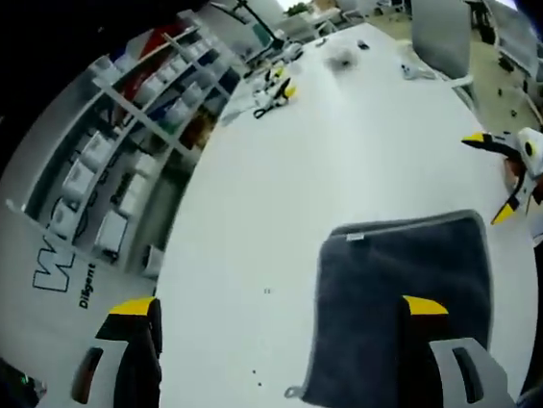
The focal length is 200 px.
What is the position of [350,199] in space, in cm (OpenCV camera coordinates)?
(17.2, -1.0, 42.6)

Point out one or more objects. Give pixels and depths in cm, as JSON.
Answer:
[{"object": "table", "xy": [282, 192], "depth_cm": 56.0}]

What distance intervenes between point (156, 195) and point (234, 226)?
2239mm

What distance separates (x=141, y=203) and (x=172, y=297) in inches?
60.33

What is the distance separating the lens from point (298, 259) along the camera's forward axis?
430mm

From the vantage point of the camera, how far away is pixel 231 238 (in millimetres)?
591

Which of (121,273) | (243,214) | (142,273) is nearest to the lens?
(243,214)

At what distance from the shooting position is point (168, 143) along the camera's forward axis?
213.9 cm

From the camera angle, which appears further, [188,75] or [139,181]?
[188,75]

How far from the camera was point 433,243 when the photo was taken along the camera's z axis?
26.9 centimetres

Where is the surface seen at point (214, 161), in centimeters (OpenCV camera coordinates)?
(-26.8, -20.3, 93.2)

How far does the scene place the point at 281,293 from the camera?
16.13 inches

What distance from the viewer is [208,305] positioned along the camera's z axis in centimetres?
51.3

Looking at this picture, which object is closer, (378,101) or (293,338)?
(293,338)

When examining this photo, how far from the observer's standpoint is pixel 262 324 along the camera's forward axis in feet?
1.29

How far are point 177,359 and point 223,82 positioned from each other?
427.2 centimetres

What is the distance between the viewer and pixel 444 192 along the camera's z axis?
0.971ft

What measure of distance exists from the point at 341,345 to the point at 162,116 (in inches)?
134.30
